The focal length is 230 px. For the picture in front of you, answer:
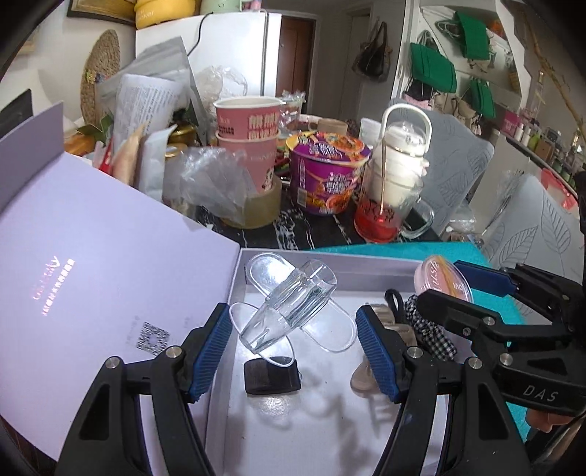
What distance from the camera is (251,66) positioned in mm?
574

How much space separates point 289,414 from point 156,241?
0.584ft

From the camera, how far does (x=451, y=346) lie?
16.2 cm

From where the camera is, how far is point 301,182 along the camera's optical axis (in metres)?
0.332

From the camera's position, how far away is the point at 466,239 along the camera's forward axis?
46.36 inches

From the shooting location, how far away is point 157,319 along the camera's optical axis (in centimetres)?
12.1

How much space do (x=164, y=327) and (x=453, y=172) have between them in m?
0.691

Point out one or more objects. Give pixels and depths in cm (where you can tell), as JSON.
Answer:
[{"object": "purple noodle bowl", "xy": [325, 171], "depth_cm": 29.8}, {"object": "open lavender box", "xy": [329, 256], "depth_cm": 21.1}, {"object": "clear plastic hair clip", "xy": [289, 304]}, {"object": "tape roll", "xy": [256, 212], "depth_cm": 31.4}]

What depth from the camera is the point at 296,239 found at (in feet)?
1.048

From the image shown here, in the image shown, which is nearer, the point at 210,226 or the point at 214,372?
the point at 214,372

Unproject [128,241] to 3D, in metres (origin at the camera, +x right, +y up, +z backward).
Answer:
(-0.120, 0.004, -0.133)

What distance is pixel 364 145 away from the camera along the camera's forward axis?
13.06 inches

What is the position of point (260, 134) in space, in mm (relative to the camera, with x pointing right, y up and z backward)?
(-36, 134, -240)

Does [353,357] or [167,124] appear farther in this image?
[167,124]

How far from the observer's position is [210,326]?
9.1 centimetres

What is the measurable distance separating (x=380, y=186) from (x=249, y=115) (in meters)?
0.178

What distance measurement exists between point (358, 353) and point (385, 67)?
2063mm

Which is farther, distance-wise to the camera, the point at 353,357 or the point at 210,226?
the point at 210,226
